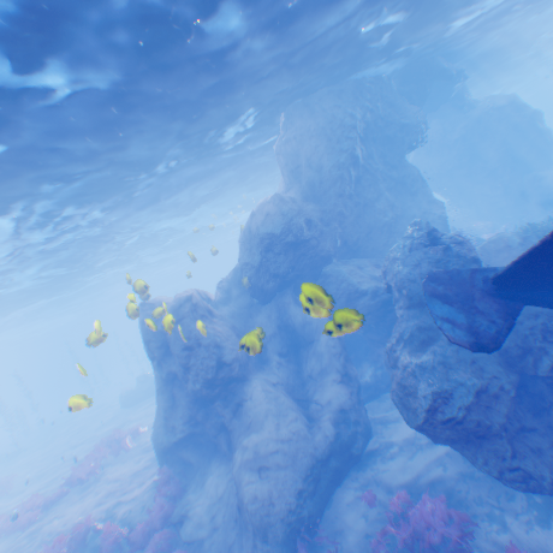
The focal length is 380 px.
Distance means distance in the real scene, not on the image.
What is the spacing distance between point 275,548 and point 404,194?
55.5ft

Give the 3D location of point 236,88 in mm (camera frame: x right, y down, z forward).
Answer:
(-1575, -7392, 14393)

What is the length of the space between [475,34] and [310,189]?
14.9 m

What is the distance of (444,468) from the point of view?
11452 mm

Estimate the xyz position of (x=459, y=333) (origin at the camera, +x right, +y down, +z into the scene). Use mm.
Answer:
(3712, 1112, 7981)

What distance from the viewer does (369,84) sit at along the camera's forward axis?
19.9 metres

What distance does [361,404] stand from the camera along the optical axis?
47.0 feet

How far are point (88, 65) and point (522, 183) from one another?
3141cm

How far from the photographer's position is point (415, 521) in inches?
406

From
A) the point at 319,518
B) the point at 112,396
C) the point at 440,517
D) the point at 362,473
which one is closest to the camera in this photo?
the point at 440,517

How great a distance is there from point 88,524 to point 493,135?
113 ft

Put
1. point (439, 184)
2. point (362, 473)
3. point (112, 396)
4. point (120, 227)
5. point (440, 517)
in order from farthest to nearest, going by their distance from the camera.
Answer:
point (112, 396) > point (439, 184) > point (120, 227) > point (362, 473) > point (440, 517)

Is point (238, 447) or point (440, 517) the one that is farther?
point (238, 447)

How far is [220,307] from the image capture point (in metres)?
17.0

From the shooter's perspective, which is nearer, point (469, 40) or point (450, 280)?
point (450, 280)

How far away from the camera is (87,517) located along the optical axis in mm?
15532

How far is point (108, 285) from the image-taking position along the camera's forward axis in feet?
172

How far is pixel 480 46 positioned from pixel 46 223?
28372 mm

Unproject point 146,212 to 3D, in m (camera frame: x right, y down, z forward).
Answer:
(-8.83, -4.45, 25.60)

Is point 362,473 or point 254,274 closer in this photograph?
point 362,473

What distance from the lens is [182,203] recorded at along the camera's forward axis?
2792cm

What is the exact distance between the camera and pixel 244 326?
51.7ft

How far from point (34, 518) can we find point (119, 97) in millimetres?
19300
